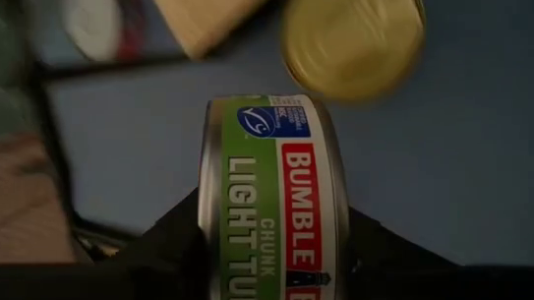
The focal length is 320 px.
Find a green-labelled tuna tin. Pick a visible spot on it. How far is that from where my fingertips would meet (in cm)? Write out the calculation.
Where the fingertips would meet: pixel (261, 202), depth: about 11.0 cm
Green-labelled tuna tin: pixel (273, 225), depth: about 7.3 cm
Forward = object depth - fingertip depth = 7.3 - 11.0 = -3.7 cm
Right of the fingertips: about 0.0 cm
Down from the fingertips: about -0.1 cm
Distance = sqrt(forward^2 + right^2 + down^2) = sqrt((-3.7)^2 + 0.0^2 + (-0.1)^2) = 3.7 cm
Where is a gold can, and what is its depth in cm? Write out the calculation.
Position in the image: (354, 20)
Opposite edges: (282, 33), (424, 33)
Apparent span = 424 - 282 = 142 px
Real span: about 8.7 cm
Distance from the camera = focal length * real span / apparent span = 320 * 8.7 / 142 = 19.6 cm
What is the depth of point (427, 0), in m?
0.20
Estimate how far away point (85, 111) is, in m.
0.41
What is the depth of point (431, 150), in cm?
22.7
